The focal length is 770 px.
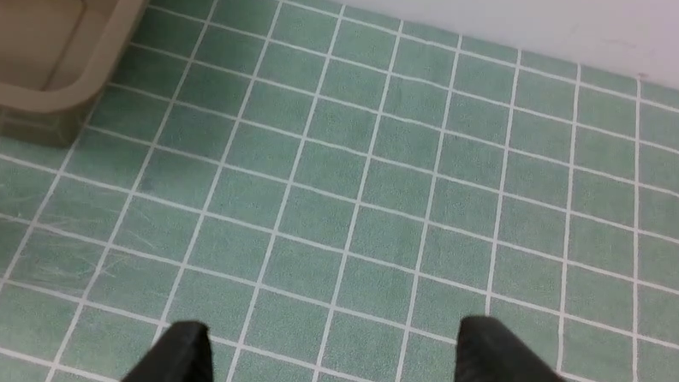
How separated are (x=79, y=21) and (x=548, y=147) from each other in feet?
1.19

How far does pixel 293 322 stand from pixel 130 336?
9.8 cm

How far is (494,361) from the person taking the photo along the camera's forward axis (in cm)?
10.0

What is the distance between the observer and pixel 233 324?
472 mm

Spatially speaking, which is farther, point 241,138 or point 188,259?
point 241,138

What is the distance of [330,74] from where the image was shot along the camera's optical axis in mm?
587

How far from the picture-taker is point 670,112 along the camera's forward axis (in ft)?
2.05

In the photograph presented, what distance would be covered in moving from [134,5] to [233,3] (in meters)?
0.15

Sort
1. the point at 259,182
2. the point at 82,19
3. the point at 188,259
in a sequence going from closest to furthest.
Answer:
the point at 188,259 < the point at 259,182 < the point at 82,19

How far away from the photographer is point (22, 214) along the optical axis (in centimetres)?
48.5

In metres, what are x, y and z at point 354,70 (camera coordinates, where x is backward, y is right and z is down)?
(-0.594, 0.011, -0.092)

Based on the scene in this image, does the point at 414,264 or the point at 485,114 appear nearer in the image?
the point at 414,264

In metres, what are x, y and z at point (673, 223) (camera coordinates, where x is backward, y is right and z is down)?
(-0.571, 0.240, 0.023)

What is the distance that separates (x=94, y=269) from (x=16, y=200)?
0.07m

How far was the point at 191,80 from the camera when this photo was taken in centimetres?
56.1

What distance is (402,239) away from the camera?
0.52 meters

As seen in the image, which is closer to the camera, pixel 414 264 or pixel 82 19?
pixel 414 264

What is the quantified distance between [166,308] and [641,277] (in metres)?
0.32

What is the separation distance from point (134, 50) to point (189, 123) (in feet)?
0.25

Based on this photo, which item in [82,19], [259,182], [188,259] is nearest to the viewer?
[188,259]

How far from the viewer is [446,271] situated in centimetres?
51.8

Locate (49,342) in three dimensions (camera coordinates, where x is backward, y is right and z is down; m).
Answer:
(-0.448, -0.168, 0.088)

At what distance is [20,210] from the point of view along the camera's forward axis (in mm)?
486
